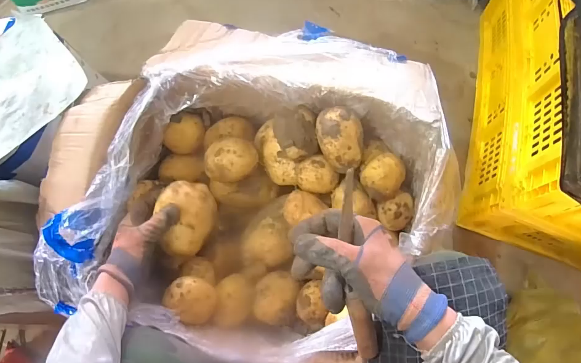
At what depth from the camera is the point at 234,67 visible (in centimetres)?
51.4

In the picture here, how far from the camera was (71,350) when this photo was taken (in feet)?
1.08

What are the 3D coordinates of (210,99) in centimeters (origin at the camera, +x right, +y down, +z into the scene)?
(-11.8, -12.7, 56.1)

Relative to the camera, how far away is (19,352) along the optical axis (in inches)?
31.01

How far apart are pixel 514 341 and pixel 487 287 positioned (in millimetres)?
323

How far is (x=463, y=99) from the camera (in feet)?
3.87

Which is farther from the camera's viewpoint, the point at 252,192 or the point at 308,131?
the point at 252,192

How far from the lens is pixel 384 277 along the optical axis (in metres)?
0.30

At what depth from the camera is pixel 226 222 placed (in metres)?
0.66

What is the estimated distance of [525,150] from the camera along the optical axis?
21.28 inches

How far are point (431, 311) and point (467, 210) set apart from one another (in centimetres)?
51.9

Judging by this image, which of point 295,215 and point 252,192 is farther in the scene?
point 252,192

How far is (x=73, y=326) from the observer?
36.5cm

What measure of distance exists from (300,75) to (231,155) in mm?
158

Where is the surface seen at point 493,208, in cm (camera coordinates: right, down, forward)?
(35.7, 3.5, 59.8)

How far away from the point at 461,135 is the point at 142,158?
3.460 ft

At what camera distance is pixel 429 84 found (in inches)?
21.05

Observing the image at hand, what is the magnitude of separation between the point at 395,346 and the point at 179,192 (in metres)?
0.34

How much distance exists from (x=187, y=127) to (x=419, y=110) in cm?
37.3

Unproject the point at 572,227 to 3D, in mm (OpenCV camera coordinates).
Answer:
(473, 54, 503)
